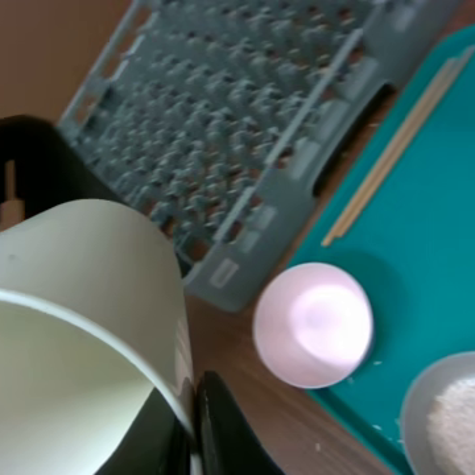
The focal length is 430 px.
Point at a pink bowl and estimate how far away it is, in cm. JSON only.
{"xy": [313, 325], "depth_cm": 43.9}
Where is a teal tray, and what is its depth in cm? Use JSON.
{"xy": [467, 289], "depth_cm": 37.8}
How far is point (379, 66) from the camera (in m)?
0.455
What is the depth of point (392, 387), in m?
0.389
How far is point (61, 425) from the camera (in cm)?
11.7
